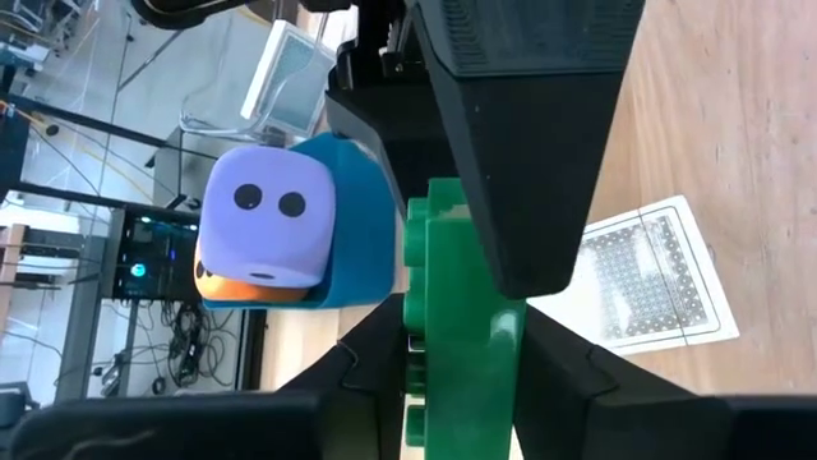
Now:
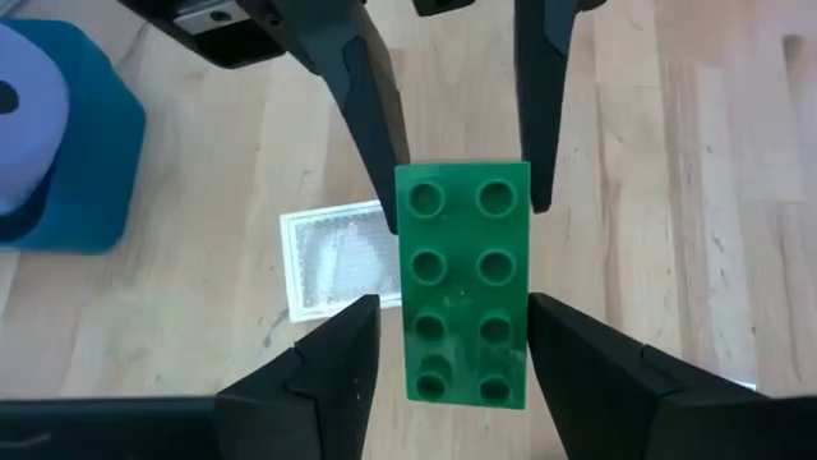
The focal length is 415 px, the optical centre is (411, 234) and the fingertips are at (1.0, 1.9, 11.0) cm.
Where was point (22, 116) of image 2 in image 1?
[308, 216]
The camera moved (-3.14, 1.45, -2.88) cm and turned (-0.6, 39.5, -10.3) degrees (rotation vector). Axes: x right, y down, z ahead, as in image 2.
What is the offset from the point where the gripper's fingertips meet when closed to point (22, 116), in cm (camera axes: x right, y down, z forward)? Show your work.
Match in image 1: (308, 216)
Lens distortion: small
Corrected for the turn = (308, 216) rotated by (0.6, -39.5, 10.3) degrees = (-135, 132)
Parallax in x = -135 - 22 = -157 px
Pixels from centre = -135 - 411 = -546 px
Depth = (focal length × move right - pixels from centre × move ahead) / parallax = (415 × (-3.14) - (-546) × (-2.88)) / (-157) = (-1303.1 - 1572.48) / (-157) = -2875.58 / (-157) = 18.3 cm
Right of the camera ≈ -17.4 cm
Down from the camera ≈ -5.2 cm
Offset = (right, down, depth) - fingertips = (-17.4, -5.2, 18.3) - (1.0, 1.9, 11.0) = (-18.4, -7.1, 7.3) cm
Would the fingertips close on that exact spot? no
